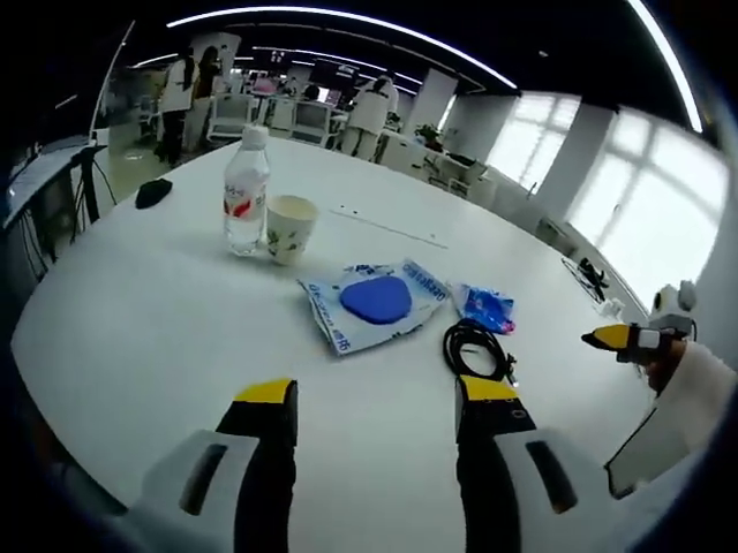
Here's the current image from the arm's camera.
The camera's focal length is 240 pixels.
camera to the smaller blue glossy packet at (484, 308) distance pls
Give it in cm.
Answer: roughly 40.1 centimeters
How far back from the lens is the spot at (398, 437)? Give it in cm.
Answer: roughly 19.9 centimeters
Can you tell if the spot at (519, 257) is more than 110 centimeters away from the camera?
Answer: no
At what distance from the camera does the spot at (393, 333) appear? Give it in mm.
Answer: roughly 291 millimeters
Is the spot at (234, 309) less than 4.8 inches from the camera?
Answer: no
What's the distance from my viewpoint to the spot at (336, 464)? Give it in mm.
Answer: roughly 160 millimeters
